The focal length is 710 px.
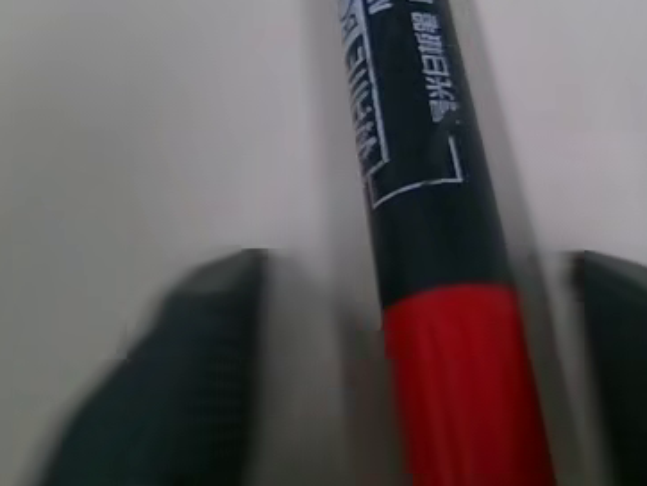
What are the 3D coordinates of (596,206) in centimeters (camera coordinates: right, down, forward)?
(4.1, -0.6, 10.5)

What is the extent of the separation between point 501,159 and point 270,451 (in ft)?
0.184

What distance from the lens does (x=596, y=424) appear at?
9.2 cm

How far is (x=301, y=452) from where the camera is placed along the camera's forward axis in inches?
3.73

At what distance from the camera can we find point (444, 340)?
0.084 meters

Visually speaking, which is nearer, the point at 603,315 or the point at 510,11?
the point at 603,315

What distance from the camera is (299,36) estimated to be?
126 millimetres

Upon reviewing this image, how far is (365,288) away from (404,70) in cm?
3.2

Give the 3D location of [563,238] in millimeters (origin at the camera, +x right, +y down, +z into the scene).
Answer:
(36, -1, 104)

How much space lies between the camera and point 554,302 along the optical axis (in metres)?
0.101

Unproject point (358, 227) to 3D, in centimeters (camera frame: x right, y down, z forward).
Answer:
(0.6, -0.2, 11.0)

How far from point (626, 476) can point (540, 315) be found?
0.027 metres

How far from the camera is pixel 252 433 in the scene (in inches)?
3.62

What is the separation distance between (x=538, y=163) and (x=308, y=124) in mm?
38

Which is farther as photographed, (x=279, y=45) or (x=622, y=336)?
(x=279, y=45)

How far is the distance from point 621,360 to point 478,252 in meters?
0.021

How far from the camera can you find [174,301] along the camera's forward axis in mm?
85

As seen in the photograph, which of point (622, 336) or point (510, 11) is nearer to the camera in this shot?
point (622, 336)

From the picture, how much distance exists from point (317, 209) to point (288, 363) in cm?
2.5

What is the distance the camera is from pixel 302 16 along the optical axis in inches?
5.01

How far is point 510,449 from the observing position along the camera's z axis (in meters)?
0.079
